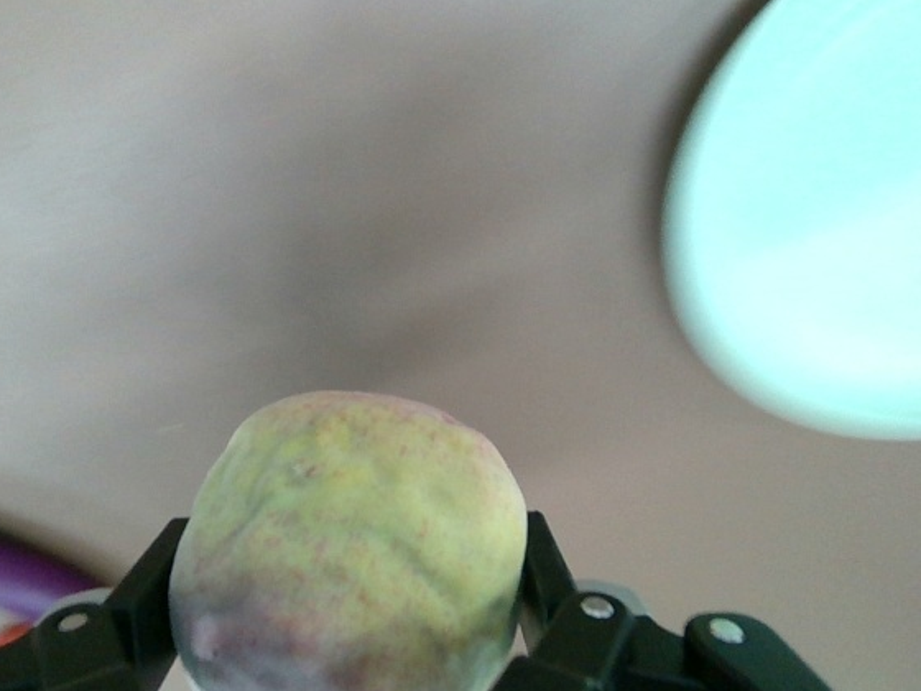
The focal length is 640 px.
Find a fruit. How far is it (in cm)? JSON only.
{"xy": [352, 547], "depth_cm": 11.2}
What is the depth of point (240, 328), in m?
0.336
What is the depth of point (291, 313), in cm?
32.7
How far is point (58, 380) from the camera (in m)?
0.369
